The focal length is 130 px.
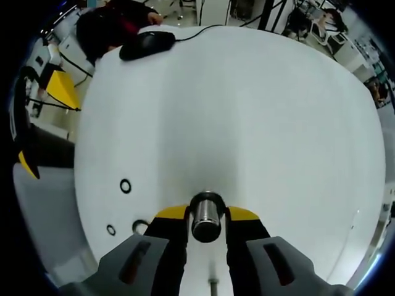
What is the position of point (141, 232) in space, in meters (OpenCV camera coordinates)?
(-0.078, 0.105, 0.131)

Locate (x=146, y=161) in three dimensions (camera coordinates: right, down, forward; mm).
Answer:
(-67, 13, 145)

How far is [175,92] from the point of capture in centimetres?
15.6

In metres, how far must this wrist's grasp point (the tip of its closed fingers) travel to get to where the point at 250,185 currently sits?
0.056

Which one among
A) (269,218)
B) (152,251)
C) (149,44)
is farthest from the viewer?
(149,44)

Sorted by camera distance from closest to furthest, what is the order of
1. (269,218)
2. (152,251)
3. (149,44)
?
(152,251), (269,218), (149,44)

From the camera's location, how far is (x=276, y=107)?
148 millimetres

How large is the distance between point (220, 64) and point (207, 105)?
0.076m

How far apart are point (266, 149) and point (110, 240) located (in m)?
0.262

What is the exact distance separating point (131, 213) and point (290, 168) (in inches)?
8.18

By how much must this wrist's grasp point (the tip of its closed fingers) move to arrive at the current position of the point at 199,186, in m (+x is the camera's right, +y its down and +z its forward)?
(-0.007, -0.023, 0.013)

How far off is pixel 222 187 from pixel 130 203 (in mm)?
117

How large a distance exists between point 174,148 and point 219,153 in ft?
0.169

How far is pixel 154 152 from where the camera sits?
0.478 ft

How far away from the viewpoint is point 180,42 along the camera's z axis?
0.172m

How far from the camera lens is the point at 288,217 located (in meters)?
0.126

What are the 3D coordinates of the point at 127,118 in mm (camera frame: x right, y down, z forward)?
(-102, -44, 154)

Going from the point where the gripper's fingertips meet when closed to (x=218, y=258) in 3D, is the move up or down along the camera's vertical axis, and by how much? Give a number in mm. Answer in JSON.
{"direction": "down", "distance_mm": 74}

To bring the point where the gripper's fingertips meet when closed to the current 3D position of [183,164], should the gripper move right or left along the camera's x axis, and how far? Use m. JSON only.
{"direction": "left", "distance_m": 0.025}

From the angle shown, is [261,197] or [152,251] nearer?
[152,251]

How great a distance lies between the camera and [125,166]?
0.145 meters

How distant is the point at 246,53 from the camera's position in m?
0.163

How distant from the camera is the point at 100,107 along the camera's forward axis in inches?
6.38

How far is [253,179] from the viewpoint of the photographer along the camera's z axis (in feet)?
0.447

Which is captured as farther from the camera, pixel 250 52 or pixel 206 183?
pixel 250 52

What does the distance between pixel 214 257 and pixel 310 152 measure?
0.622ft
